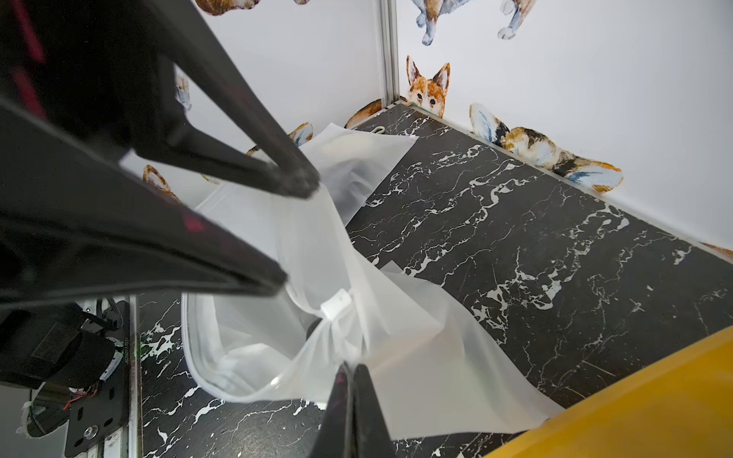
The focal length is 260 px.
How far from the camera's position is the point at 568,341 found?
29.3 centimetres

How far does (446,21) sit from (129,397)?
0.79 meters

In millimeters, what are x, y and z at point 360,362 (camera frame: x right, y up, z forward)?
(2, -54, 115)

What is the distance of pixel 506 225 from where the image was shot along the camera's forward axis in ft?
1.32

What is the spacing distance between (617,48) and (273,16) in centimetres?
56.2

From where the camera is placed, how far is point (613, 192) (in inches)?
16.10

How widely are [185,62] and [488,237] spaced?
0.41 metres

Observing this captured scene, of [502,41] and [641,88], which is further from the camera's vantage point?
[502,41]

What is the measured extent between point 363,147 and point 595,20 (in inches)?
14.70

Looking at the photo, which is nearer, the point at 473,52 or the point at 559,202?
the point at 559,202

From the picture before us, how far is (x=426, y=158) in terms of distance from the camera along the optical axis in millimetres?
535

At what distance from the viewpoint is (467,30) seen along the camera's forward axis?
1.581ft

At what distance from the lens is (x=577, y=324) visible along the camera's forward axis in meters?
0.30

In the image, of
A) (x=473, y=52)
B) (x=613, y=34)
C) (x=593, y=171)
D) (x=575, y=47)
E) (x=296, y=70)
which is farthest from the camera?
(x=296, y=70)

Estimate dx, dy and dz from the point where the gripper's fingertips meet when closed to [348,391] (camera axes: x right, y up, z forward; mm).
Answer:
(-3, 6, -17)

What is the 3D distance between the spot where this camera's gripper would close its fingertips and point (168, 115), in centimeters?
11.0

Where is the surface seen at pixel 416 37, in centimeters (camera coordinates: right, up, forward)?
(13.9, 41.7, 58.9)

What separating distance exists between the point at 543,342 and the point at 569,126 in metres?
0.33

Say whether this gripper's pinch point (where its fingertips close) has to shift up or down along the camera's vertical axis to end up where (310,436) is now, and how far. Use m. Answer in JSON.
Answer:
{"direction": "down", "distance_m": 0.161}

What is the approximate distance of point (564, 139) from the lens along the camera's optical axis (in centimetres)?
43.1

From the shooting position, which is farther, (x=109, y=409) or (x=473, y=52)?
(x=473, y=52)

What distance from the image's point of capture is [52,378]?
0.31 m

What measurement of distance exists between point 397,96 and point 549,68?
0.41 m

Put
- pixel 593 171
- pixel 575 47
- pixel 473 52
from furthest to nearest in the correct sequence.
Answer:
1. pixel 473 52
2. pixel 593 171
3. pixel 575 47

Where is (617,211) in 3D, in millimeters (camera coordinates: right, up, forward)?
(388, 29, 380)

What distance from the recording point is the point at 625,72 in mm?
334

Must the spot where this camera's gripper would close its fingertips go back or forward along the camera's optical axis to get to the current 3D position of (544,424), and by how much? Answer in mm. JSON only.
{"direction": "forward", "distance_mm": 109}
